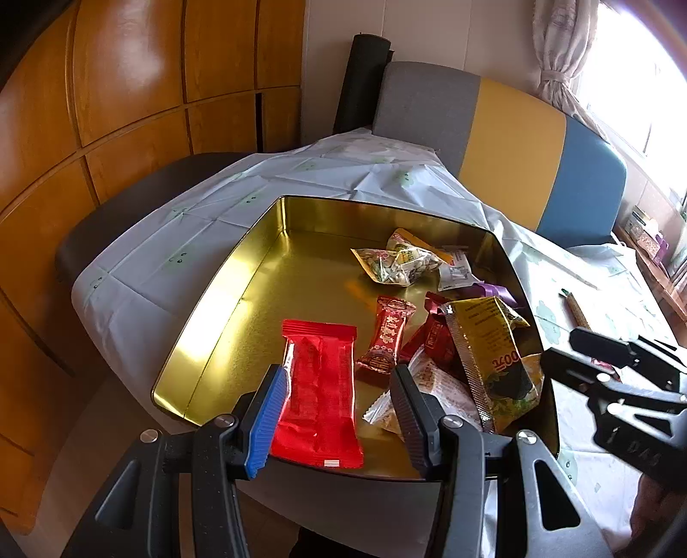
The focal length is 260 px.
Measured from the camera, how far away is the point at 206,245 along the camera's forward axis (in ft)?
1.037

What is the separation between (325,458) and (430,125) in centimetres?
104.7

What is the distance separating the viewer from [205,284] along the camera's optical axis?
268 mm

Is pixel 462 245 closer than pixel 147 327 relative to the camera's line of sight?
No

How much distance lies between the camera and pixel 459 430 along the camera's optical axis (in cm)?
6.9

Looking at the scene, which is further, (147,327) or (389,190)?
(389,190)

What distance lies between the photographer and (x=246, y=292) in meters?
0.259

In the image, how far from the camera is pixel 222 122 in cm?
76.2

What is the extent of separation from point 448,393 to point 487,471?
0.351 feet

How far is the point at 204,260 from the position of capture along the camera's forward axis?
0.294 m

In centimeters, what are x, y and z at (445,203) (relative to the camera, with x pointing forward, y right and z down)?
(42.9, 19.7, -17.6)

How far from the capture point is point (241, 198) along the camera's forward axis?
0.406m

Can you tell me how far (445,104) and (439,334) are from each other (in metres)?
0.968

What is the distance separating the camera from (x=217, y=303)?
0.683 feet

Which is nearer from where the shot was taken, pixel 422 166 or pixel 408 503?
pixel 408 503

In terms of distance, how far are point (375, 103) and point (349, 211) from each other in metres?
0.934

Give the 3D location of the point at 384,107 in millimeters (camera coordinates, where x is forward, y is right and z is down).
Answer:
(818, 184, -752)

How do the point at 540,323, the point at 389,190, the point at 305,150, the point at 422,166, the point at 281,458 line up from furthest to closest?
the point at 305,150, the point at 422,166, the point at 389,190, the point at 540,323, the point at 281,458

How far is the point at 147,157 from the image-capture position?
1.822ft

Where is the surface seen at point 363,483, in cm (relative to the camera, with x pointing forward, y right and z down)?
(14.9, 1.8, 12.5)

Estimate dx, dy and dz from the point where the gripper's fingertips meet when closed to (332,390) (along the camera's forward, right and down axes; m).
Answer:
(0.048, -0.003, 0.029)

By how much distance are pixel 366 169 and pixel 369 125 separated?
0.654m

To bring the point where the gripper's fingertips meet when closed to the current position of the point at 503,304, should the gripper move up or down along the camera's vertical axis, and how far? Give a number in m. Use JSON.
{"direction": "up", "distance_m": 0.031}

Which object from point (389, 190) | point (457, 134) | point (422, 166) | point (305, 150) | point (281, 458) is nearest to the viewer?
point (281, 458)

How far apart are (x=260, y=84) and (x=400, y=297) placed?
1149 mm

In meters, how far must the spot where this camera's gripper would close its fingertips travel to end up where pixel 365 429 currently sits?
0.076

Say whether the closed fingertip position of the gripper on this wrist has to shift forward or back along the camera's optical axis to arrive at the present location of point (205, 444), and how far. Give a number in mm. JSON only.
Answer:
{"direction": "back", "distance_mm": 68}
